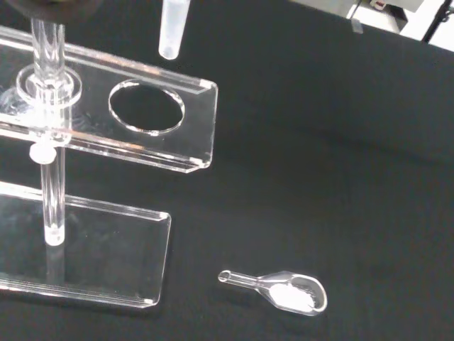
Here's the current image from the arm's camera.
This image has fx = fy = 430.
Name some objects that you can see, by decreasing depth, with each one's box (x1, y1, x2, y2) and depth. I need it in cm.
glass weighing scoop: [218, 270, 327, 316]; 41.8 cm
clear acrylic rack: [0, 19, 218, 308]; 24.7 cm

